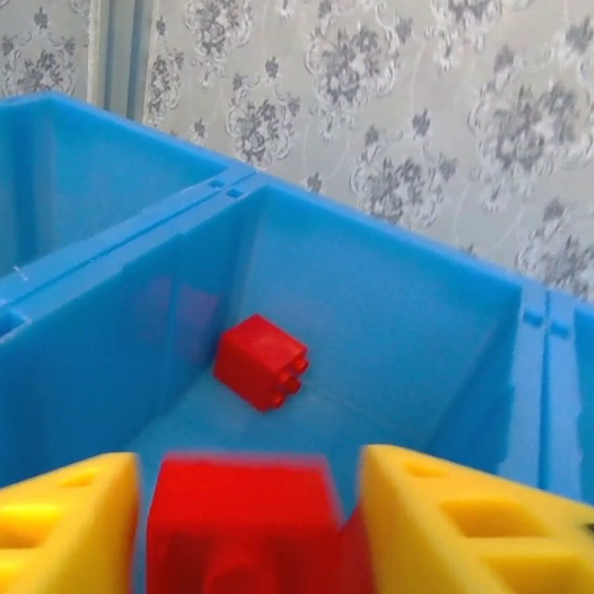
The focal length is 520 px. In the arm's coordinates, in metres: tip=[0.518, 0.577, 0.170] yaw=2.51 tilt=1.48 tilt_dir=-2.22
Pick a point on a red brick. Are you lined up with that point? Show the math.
Red brick: at (238, 531)
Where the gripper would land if lowered vertically: (249, 473)
Error right in the picture: about -0.002 m
Error up in the picture: about -0.013 m
Picture right, in the arm's axes = (cos(yaw), sin(yaw)) = (cos(2.51), sin(2.51)) = (-0.807, 0.590)
Picture up, in the arm's axes = (-sin(yaw), cos(yaw)) = (-0.590, -0.807)
Move = error right * picture right + error up * picture up = -0.002 * (-0.807, 0.590) + (-0.013) * (-0.590, -0.807) = (0.009, 0.009) m
New position = tip + move = (0.518, 0.577) + (0.009, 0.009) = (0.527, 0.586) m
Distance to move = sqrt(0.009^2 + 0.009^2) = 0.013 m
Lined up (within 0.02 m)? 0.013 < 0.02, so yes
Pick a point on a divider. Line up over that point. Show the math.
Divider: at (137, 239)
Where the gripper would land if lowered vertically: (249, 473)
Error right in the picture: about -0.039 m
Error up in the picture: about 0.115 m
Picture right, in the arm's axes = (cos(yaw), sin(yaw)) = (cos(2.51), sin(2.51)) = (-0.807, 0.590)
Picture up, in the arm's axes = (-sin(yaw), cos(yaw)) = (-0.590, -0.807)
Move = error right * picture right + error up * picture up = -0.039 * (-0.807, 0.590) + 0.115 * (-0.590, -0.807) = (-0.036, -0.116) m
New position = tip + move = (0.518, 0.577) + (-0.036, -0.116) = (0.482, 0.461) m
Distance to move = sqrt((-0.036)^2 + (-0.116)^2) = 0.121 m
Already lined up (within 0.02 m)? 0.121 >= 0.02, so no
